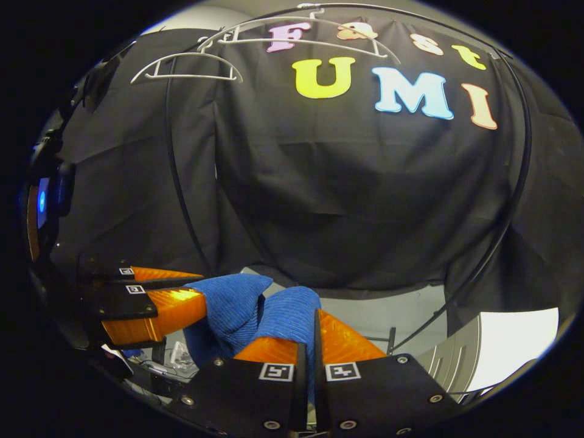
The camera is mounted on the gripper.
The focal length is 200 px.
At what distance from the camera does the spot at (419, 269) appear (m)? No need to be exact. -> ~0.85 m
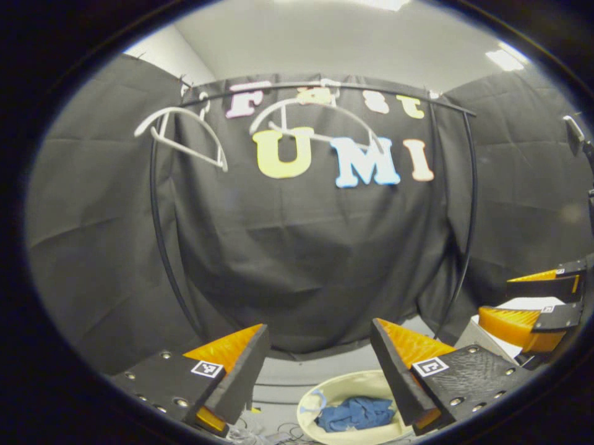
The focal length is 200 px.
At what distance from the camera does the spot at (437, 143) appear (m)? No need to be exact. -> ~0.97 m
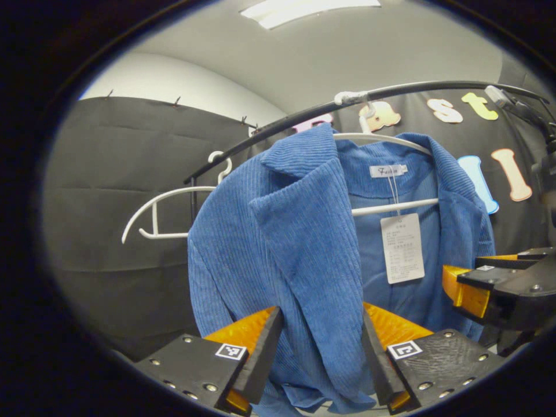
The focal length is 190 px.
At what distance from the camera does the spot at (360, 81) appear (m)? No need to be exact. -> ~1.82 m
